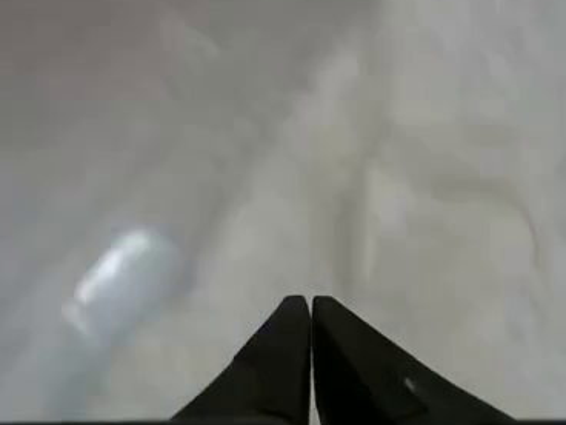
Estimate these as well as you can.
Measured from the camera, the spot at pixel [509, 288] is 24.4 cm away.
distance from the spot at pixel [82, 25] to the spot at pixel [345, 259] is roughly 16.7 cm
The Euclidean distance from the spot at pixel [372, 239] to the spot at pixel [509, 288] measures 7.2 cm.
